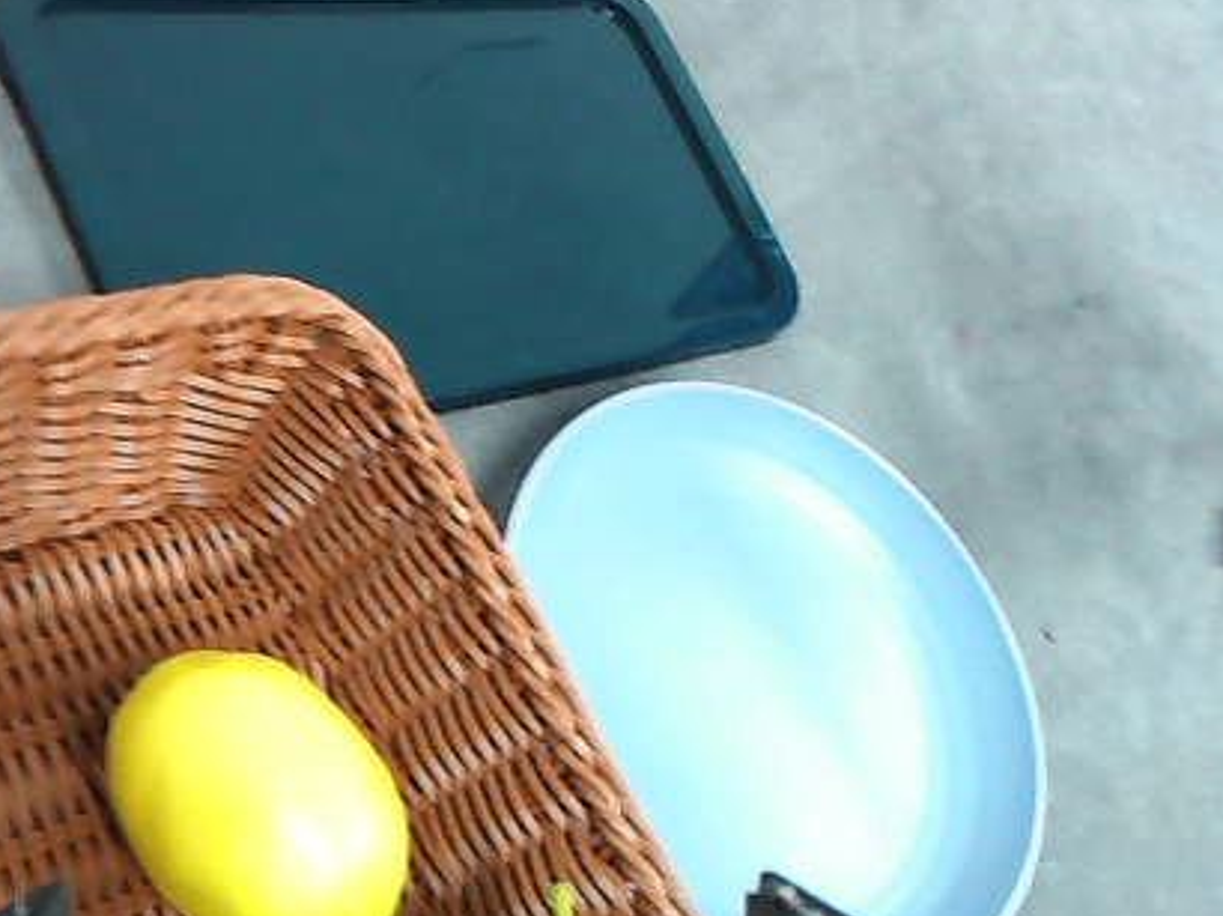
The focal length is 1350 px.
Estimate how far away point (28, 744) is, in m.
0.32
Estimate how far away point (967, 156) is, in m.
0.61
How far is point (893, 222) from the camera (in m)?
0.57
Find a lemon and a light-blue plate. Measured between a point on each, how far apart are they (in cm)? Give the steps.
Lemon: at (255, 798), depth ≈ 28.2 cm
Light-blue plate: at (791, 648), depth ≈ 45.2 cm
Gap in the image plane ≈ 16.2 cm
Depth gap = 45.2 − 28.2 = 17.0 cm
Distance = √(gap in the image plane² + depth gap²) = √(16.2² + 17.0²) = 23.5 cm
